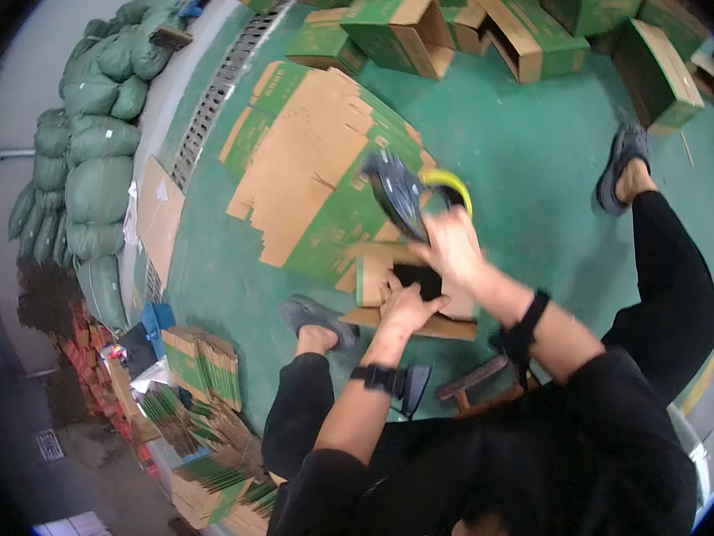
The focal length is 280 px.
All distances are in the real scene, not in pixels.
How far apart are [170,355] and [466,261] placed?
1.321 metres

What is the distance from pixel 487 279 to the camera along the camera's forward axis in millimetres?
310

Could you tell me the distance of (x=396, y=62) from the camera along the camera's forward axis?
58.6 cm

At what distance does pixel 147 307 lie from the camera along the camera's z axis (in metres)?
1.295

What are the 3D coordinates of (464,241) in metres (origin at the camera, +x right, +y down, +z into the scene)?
(0.137, -0.034, 0.329)

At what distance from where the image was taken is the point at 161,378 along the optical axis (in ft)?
3.440

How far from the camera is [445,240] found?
13.05 inches

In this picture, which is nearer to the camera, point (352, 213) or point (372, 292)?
point (372, 292)

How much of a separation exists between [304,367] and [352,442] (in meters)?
0.340

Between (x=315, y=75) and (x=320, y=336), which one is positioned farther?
(x=320, y=336)

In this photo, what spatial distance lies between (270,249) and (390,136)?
14.14 inches

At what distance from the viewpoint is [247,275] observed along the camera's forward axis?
947 millimetres

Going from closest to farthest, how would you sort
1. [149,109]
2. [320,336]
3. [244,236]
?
[320,336]
[244,236]
[149,109]

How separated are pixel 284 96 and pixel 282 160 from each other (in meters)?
0.218

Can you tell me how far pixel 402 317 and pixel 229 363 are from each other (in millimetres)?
882

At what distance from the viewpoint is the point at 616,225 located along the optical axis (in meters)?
0.398

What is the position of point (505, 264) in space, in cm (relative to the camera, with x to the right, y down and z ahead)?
(33.8, -0.8, 56.3)

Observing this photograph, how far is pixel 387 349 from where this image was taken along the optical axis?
34.3cm

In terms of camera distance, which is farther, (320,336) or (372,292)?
(320,336)

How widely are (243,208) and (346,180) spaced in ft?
0.889

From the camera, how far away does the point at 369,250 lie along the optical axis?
509mm

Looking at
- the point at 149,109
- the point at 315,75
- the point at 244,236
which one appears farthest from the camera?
the point at 149,109

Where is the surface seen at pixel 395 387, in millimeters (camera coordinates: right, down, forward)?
(49, 154, 329)
